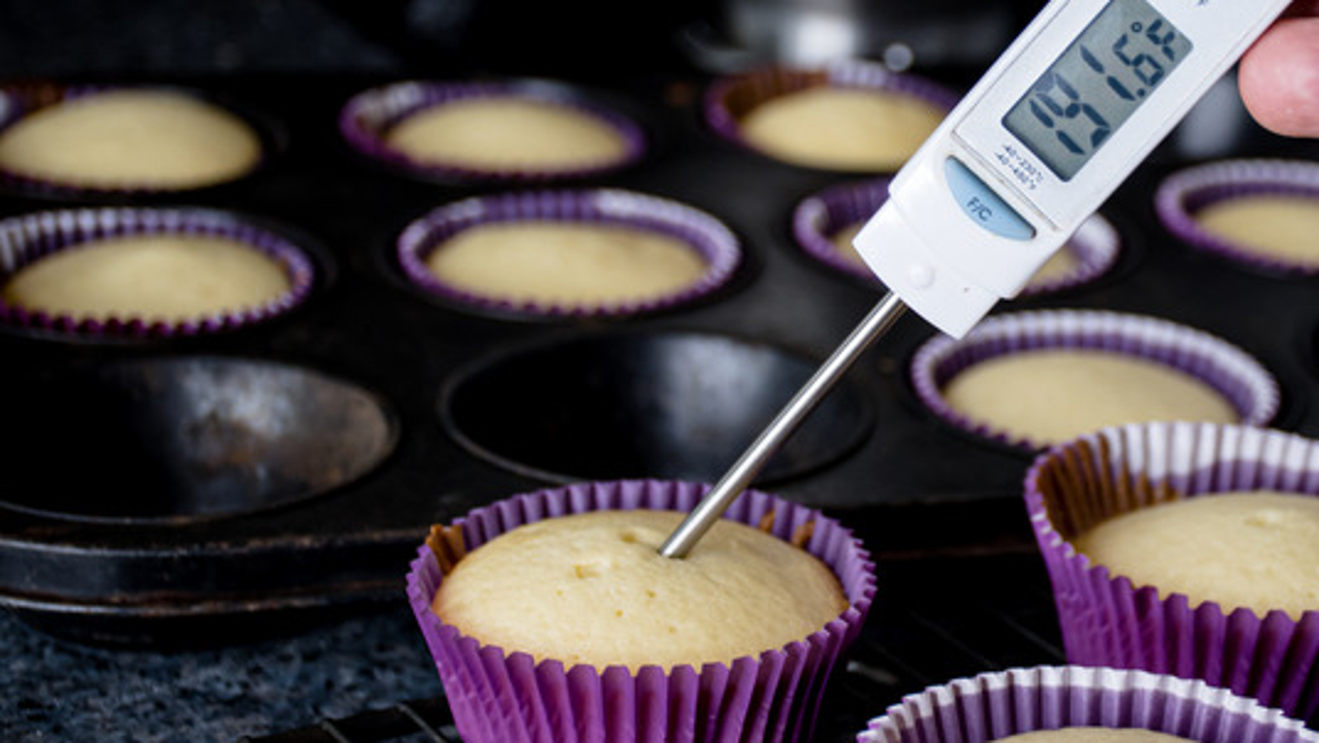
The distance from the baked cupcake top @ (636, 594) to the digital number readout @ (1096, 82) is 9.9cm.
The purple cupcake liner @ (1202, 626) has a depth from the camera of 40.6cm.
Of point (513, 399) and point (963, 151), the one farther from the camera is point (513, 399).
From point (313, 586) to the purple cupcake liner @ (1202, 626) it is 13.4cm.
